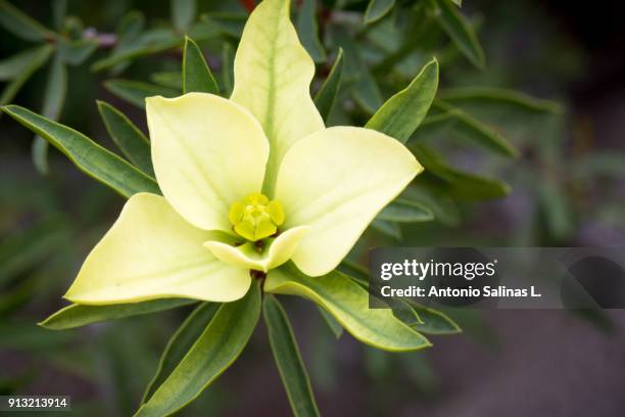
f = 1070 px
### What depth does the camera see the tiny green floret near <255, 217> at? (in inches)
Roughly 5.7in from the viewpoint.

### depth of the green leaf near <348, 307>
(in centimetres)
Roughly 13.8cm from the viewpoint.

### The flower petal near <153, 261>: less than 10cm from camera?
No.

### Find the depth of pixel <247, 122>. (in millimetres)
141mm, roughly.

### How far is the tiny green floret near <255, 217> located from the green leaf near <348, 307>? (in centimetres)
That's roughly 1.8cm.

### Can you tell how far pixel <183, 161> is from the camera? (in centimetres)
I'd estimate 14.3cm.

